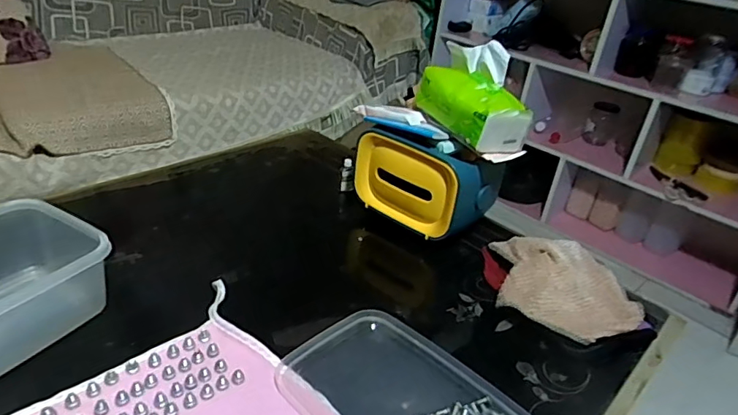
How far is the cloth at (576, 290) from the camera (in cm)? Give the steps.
Opposite edges: (487, 245), (645, 316)
True size ≈ 23.2 cm
Size in pixels = √((645 − 487)² + (316 − 245)²) = 173 px
Focal length ≈ 510 px
Distance = focal length × true size ÷ size in pixels = 510 × 23.2 ÷ 173 = 68.4 cm
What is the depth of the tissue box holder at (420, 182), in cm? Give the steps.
Opposite edges: (353, 159), (493, 204)
True size ≈ 23.0 cm
Size in pixels = √((493 − 353)² + (204 − 159)²) = 147 px
Distance = focal length × true size ÷ size in pixels = 510 × 23.0 ÷ 147 = 79.8 cm
